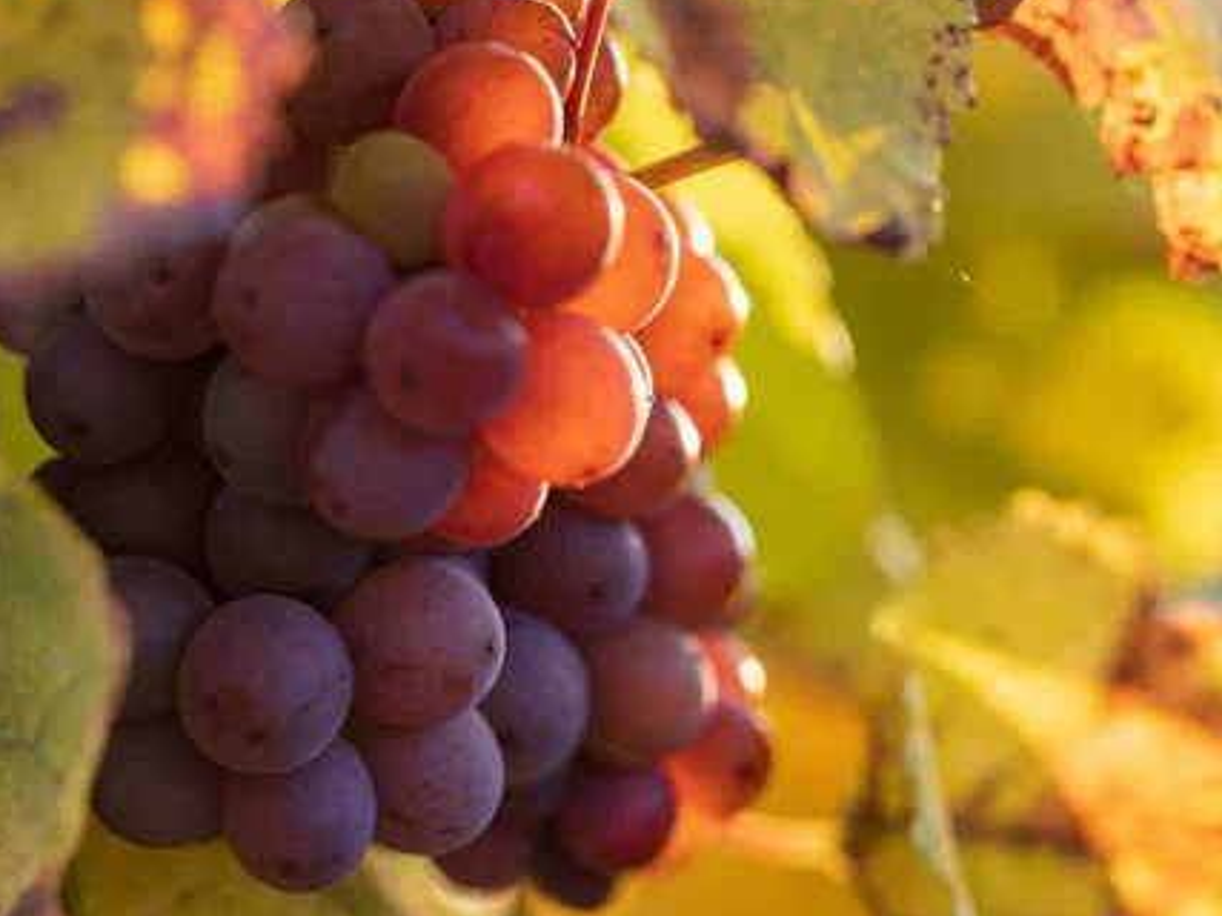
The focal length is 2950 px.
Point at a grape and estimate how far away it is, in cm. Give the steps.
Position in the image: (264, 685)
Edges: (230, 768), (301, 602)
Apparent span = sqrt((301 - 230)^2 + (768 - 602)^2) = 181 px
True span ≈ 1.5 cm
Distance from the camera = focal length * true span / apparent span = 2950 * 1.5 / 181 = 24.4 cm
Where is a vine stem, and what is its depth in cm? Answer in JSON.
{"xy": [602, 1], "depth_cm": 25.5}
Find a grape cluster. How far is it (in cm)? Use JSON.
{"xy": [419, 450], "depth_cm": 24.3}
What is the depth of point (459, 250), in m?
0.241
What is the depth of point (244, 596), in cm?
25.5
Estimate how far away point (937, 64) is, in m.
0.247
